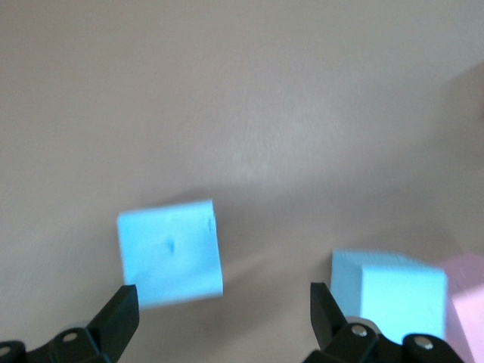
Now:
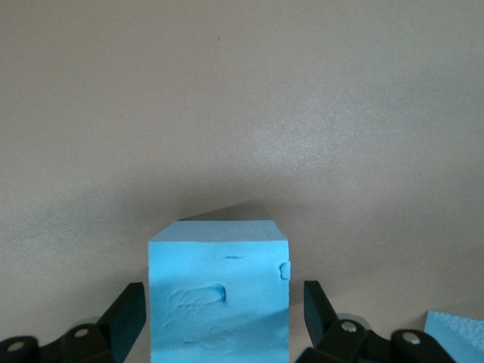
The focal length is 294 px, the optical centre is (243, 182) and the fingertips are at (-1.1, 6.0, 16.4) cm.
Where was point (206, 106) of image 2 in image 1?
[152, 122]
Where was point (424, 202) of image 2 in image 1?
[322, 173]
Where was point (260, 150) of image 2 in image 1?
[197, 151]
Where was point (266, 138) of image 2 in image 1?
[200, 140]
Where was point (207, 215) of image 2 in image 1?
[162, 202]
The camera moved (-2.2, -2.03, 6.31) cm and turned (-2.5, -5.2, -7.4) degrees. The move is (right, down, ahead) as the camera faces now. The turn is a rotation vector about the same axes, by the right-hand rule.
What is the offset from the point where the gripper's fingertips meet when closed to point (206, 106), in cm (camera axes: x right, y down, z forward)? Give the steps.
Match in image 1: (152, 122)
Lens distortion: small, but the parallax is too slight for a reliable depth
Depth by eye ≈ 17.3 cm
Right of the camera = (x - centre x) × depth / focal length = (206 - 243) × 17.3 / 294 = -2.2 cm
Down from the camera = (y - centre y) × depth / focal length = (106 - 182) × 17.3 / 294 = -4.5 cm
Offset = (right, down, depth) - fingertips = (-2.2, -4.5, 17.3) - (-1.1, 6.0, 16.4) = (-1.1, -10.5, 0.9) cm
If I closed now, would that point be between the fingertips? no
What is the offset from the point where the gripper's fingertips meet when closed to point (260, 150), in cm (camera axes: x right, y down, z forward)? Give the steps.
Match in image 1: (197, 151)
Lens distortion: small
Without the rotation = (197, 151) rotated by (2.5, 5.2, 7.4) degrees = (229, 134)
Disparity in x = 229 - 260 = -31 px
Pixels from centre = 229 - 243 = -14 px
Depth = (focal length × move right - pixels from centre × move ahead) / disparity = (294 × (-2.2) - (-14) × 6.31) / (-31) = (-646.8 - (-88.34)) / (-31) = -558.46 / (-31) = 18.0 cm
Right of the camera = (x - centre x) × depth / focal length = (260 - 243) × 18.0 / 294 = 1.0 cm
Down from the camera = (y - centre y) × depth / focal length = (150 - 182) × 18.0 / 294 = -2.0 cm
Offset = (right, down, depth) - fingertips = (1.0, -2.0, 18.0) - (-1.1, 6.0, 16.4) = (2.1, -8.0, 1.6) cm
If I closed now, would that point be between the fingertips? no
